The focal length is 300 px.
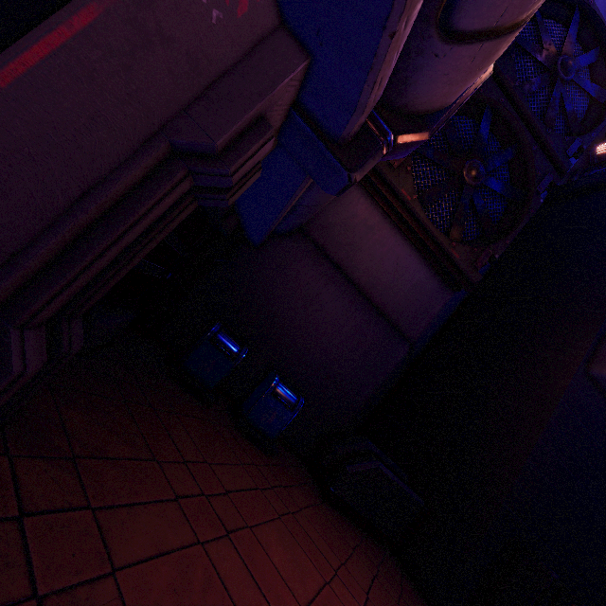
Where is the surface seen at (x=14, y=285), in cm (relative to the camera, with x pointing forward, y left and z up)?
(142, 135, 8)

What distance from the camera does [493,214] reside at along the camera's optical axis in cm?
820

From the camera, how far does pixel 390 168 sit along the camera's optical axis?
684cm

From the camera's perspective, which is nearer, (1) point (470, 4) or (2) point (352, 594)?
(1) point (470, 4)

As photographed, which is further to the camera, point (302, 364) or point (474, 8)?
point (302, 364)

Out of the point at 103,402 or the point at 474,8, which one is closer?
the point at 474,8

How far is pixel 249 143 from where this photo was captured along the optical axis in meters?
1.75

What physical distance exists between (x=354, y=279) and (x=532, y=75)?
7.56 meters

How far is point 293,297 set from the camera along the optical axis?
24.0 feet

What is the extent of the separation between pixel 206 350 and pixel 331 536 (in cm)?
375

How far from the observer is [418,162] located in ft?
24.8

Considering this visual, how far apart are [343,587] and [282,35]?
17.8 feet

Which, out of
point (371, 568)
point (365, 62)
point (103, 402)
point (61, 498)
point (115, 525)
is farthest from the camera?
point (371, 568)

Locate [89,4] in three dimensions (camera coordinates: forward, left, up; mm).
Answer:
(1137, 801, 1121)

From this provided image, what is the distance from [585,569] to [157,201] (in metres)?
10.6

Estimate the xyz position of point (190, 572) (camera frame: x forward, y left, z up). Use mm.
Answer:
(2246, 832, -1997)

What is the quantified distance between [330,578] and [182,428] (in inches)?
103

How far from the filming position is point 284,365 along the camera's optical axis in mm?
7324

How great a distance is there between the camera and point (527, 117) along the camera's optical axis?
7.88m

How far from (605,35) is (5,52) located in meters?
13.8

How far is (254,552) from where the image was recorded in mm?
3004

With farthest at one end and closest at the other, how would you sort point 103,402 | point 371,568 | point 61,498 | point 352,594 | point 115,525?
point 371,568 → point 352,594 → point 103,402 → point 115,525 → point 61,498

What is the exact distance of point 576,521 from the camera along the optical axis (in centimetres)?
650
